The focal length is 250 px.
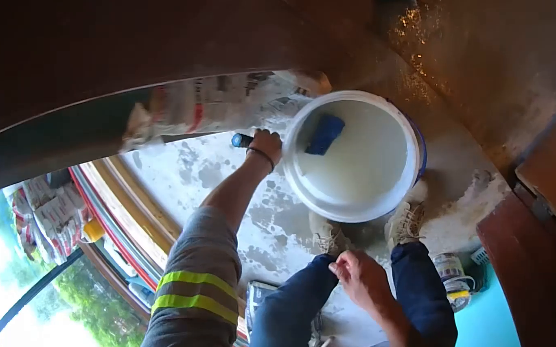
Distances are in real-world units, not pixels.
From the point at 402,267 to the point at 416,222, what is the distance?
0.179 m

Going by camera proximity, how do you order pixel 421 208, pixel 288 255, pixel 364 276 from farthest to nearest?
pixel 288 255
pixel 421 208
pixel 364 276

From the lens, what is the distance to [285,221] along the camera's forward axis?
1.004m

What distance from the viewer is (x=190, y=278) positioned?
0.256 m

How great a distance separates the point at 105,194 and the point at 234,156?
3.104 ft

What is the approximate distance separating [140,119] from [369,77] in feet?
2.078

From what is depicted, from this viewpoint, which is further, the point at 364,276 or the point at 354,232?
the point at 354,232

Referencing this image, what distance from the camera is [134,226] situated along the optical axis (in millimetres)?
1237

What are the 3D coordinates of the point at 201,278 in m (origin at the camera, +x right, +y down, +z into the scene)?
(-0.089, 0.119, 0.258)

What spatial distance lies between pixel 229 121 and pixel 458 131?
67.7 centimetres

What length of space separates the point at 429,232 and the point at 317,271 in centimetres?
46.9

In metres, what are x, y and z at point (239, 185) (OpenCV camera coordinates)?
(-0.069, 0.022, 0.439)

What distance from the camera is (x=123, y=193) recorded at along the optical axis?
48.37 inches

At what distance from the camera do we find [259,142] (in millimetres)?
582

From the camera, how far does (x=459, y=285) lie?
24.62 inches

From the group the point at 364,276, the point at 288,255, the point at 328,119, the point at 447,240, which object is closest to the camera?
the point at 364,276

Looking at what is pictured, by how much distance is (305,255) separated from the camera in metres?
1.031

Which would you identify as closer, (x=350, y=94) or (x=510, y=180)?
(x=350, y=94)

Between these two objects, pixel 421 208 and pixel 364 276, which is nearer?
pixel 364 276

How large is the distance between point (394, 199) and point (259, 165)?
0.311m

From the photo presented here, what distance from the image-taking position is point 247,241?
1.116 m

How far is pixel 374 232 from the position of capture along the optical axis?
2.877 ft

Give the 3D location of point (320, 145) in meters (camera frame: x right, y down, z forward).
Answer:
(0.101, -0.067, 0.586)
